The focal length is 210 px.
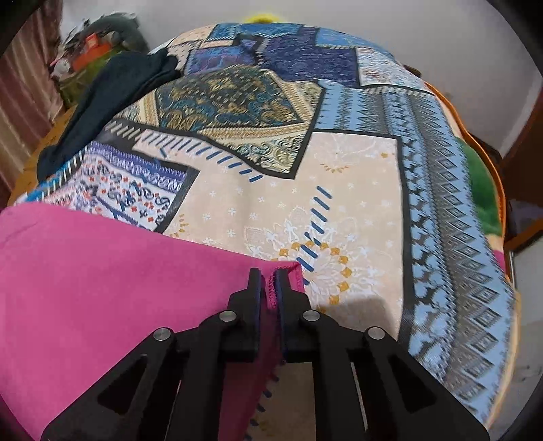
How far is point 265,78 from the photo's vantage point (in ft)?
0.75

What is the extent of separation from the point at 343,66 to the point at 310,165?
0.26m

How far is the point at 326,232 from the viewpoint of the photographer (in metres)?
0.14

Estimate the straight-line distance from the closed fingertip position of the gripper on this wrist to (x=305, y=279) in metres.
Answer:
0.02

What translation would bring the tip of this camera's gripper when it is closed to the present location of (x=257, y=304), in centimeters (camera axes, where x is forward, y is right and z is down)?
(-4.6, -0.5, -0.3)

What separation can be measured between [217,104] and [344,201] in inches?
6.28

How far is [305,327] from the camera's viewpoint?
0.234 feet

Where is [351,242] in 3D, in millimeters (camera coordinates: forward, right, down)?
(129, 56, 12)

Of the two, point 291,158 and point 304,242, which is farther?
point 291,158

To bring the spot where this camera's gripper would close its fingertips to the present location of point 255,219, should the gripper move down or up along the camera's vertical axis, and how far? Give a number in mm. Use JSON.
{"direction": "up", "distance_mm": 40}

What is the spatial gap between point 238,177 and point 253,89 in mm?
132

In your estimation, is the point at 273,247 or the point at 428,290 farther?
the point at 273,247

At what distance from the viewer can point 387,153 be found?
16.9cm

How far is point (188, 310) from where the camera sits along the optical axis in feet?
0.28

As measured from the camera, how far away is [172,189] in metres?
0.15

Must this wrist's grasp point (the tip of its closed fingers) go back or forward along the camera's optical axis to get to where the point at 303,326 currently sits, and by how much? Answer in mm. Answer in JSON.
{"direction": "back", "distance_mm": 58}

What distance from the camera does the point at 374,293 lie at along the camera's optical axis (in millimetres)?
103

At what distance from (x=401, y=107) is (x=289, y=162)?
0.616ft

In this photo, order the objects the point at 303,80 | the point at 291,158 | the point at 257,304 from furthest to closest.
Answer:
1. the point at 303,80
2. the point at 291,158
3. the point at 257,304

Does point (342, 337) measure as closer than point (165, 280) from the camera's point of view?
Yes

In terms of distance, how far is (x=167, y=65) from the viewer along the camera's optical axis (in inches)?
10.74

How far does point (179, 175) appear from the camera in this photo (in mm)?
158

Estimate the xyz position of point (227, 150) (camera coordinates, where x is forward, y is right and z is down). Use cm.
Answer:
(17.3, -3.3, -6.5)

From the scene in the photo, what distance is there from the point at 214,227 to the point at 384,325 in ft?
0.41

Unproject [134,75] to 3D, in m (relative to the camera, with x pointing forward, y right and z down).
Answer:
(0.251, -0.237, -0.271)

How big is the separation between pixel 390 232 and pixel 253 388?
0.418 feet

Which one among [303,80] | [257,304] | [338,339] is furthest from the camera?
[303,80]
